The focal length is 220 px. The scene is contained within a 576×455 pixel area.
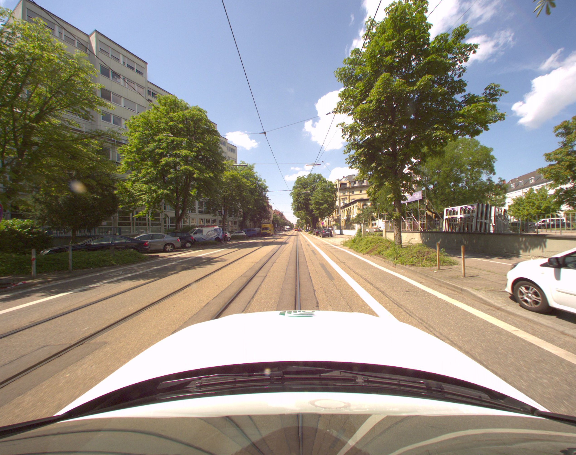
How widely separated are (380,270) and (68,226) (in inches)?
796

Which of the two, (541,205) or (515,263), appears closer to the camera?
(515,263)

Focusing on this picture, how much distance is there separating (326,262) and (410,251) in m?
3.66

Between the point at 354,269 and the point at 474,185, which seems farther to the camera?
the point at 474,185

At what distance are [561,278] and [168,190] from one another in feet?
69.4

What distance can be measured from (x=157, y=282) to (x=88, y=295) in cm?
150

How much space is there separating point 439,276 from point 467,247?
6798 millimetres

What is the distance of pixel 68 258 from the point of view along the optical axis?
9898mm

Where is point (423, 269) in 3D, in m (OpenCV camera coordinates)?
(4.63, 1.42, 7.37)

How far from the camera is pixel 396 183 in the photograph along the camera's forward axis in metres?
9.99

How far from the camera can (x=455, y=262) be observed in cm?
814

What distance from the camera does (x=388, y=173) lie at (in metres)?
10.3

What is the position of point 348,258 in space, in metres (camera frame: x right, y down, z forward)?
(3.08, 1.51, 10.96)

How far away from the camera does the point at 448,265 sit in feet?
25.6

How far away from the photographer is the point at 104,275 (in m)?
8.38

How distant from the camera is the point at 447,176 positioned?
29.6 m

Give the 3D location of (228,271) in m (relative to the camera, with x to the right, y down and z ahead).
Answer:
(-2.12, 1.58, 7.98)

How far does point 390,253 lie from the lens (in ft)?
31.1

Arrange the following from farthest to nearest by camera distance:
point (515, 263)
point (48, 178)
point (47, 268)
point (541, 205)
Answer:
point (541, 205)
point (48, 178)
point (47, 268)
point (515, 263)

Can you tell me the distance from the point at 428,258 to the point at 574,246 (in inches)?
208

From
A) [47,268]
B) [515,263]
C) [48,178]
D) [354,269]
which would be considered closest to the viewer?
[515,263]

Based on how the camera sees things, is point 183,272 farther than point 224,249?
No

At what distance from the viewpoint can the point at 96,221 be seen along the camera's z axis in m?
17.0
